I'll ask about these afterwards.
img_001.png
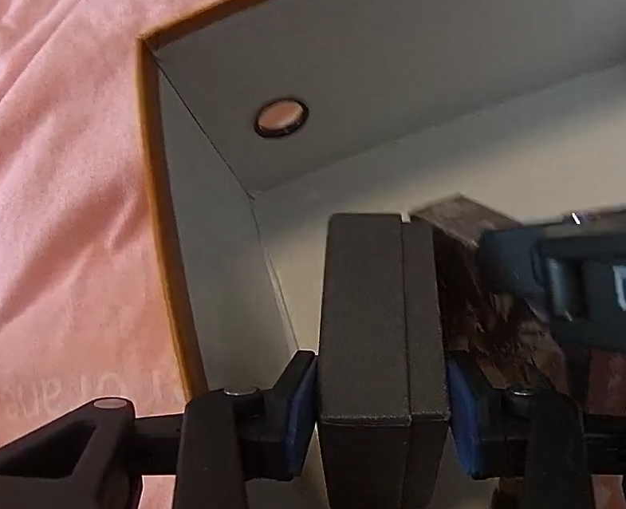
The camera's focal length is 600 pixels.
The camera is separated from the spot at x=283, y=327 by 25.0 cm.
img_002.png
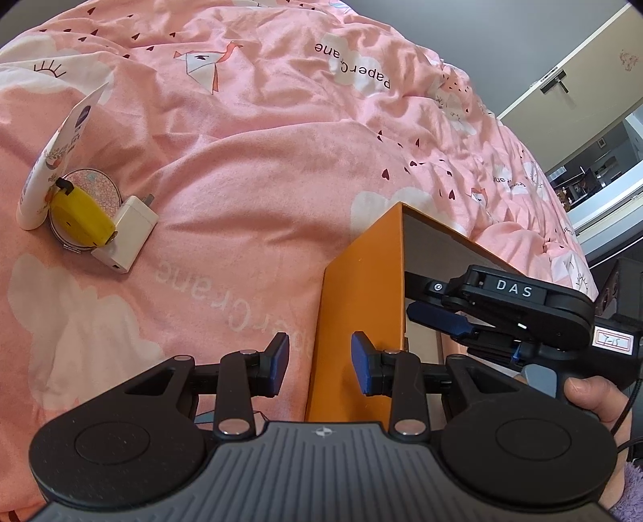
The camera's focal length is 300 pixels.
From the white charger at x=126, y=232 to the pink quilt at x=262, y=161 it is 13.6 cm.
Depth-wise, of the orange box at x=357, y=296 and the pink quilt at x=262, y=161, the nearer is the orange box.
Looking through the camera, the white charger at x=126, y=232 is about 19.5 cm away.
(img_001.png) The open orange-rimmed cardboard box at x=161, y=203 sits 15.6 cm from the camera.
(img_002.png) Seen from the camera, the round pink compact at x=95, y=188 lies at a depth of 19.7 cm.
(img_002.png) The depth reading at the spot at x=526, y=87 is 142.5 cm.
